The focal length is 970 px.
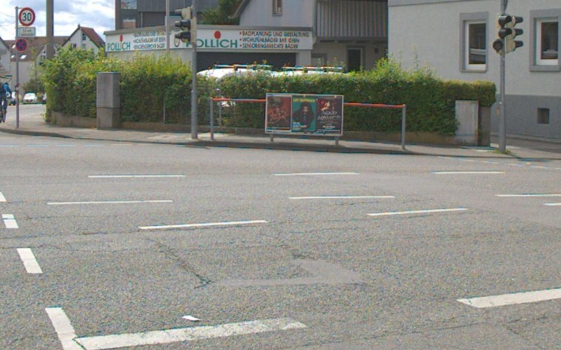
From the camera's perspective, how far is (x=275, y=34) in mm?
36252

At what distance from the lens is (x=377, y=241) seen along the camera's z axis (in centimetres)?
952

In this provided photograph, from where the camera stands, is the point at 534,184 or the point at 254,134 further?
the point at 254,134

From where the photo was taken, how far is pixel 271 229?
9.77m

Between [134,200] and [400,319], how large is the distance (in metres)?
5.43

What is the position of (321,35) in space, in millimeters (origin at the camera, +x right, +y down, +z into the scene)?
(1574, -5122, 37196)

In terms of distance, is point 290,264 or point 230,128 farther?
point 230,128

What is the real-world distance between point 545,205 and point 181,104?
1604 cm

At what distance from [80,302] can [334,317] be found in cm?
172

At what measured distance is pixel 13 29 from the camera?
1201 inches

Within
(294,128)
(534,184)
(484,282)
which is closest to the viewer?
(484,282)

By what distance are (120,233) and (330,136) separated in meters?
15.8

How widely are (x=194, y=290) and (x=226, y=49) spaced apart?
28.7m

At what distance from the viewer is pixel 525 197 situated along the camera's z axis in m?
13.0

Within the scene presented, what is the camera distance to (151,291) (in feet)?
22.7

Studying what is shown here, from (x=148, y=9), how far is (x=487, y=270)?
5352 cm

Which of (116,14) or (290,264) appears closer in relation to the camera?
(290,264)

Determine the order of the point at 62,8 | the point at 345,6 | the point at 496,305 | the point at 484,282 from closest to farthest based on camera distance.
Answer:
the point at 496,305 < the point at 484,282 < the point at 62,8 < the point at 345,6

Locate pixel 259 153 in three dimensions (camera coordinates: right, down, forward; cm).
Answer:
(-46, -43, 2079)

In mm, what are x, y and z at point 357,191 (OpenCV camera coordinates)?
(1016, 199, 13039)

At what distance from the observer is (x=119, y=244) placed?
338 inches

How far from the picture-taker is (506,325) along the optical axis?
265 inches

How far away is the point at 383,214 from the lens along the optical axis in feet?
35.9
